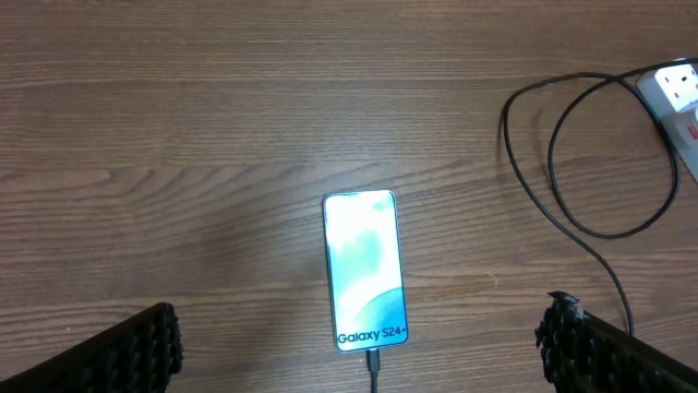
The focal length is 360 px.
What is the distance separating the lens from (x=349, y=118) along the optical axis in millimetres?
385

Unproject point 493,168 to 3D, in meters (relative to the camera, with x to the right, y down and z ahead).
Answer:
(0.165, -0.033, 0.407)

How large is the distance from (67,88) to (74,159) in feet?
0.23

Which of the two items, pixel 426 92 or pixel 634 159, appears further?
pixel 634 159

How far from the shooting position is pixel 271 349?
34.8 centimetres

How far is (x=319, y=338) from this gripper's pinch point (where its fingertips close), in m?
0.28

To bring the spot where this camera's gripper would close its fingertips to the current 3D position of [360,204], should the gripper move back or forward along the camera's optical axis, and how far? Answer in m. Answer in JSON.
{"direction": "forward", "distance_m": 0.272}

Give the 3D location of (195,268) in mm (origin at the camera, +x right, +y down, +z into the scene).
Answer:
(-150, 69, 343)

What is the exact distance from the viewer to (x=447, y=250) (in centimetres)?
38.8

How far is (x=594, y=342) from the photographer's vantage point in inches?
2.93

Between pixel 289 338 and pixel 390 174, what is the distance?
7.84 inches

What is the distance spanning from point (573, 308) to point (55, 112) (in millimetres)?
433

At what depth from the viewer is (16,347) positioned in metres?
0.31

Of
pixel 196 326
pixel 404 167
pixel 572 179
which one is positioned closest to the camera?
pixel 196 326

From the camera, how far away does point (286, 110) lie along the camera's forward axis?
0.37 metres

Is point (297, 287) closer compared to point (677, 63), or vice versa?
point (297, 287)

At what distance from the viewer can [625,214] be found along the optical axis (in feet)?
1.42

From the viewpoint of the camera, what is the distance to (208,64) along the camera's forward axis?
365 mm

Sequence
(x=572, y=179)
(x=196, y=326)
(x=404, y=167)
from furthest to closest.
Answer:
(x=572, y=179)
(x=404, y=167)
(x=196, y=326)

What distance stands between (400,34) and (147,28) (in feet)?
0.88

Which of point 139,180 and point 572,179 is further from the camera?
point 572,179

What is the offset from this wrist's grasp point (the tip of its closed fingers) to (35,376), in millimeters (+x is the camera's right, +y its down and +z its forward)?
(-51, -4, -37)

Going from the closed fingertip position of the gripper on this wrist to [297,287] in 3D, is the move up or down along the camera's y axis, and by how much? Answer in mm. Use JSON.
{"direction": "down", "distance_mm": 57}

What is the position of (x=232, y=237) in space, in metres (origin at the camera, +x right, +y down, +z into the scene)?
(-0.116, 0.040, 0.352)

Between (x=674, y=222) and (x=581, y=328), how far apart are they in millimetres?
511

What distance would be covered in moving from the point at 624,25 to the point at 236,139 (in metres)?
0.51

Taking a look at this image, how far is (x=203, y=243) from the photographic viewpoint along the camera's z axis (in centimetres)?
34.7
